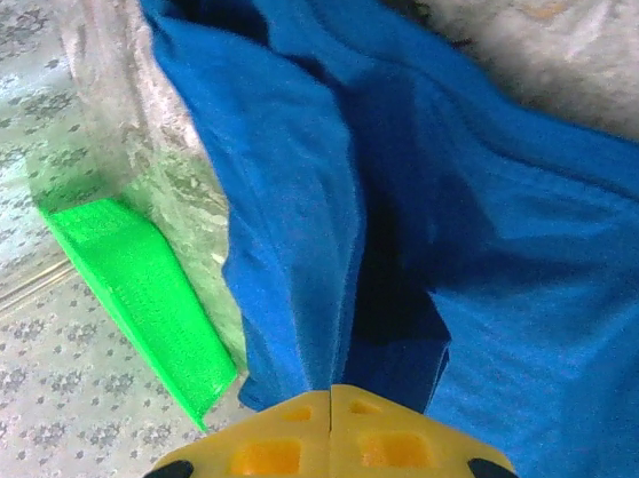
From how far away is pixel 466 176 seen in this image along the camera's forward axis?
138 mm

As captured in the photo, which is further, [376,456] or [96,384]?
[96,384]

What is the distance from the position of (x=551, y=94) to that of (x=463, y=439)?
0.091m

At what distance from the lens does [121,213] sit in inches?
23.61

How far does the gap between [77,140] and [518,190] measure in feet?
1.924

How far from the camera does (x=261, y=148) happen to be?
202mm

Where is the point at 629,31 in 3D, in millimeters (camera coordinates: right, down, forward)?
(67, -45, 95)

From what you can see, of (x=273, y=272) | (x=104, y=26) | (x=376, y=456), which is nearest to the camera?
(x=376, y=456)

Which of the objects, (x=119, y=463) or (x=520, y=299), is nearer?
(x=520, y=299)

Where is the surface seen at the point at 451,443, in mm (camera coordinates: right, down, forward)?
(20, 31, 67)

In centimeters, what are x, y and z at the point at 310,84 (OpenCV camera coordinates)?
(-0.3, -5.4, 15.6)

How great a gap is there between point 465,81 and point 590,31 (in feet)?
0.099

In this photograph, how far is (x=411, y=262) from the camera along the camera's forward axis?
0.580 feet

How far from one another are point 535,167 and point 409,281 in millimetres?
74

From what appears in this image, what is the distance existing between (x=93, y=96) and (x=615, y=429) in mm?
495

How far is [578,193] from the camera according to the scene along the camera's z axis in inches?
4.52

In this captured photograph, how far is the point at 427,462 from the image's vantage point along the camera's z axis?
67 millimetres

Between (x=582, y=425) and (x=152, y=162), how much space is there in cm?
39.4

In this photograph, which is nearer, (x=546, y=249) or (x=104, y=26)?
(x=546, y=249)

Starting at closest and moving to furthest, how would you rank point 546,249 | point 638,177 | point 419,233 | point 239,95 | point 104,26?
point 638,177
point 546,249
point 419,233
point 239,95
point 104,26

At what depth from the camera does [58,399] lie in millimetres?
774

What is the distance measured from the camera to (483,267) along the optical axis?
15.6cm

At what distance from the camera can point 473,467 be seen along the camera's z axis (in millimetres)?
61
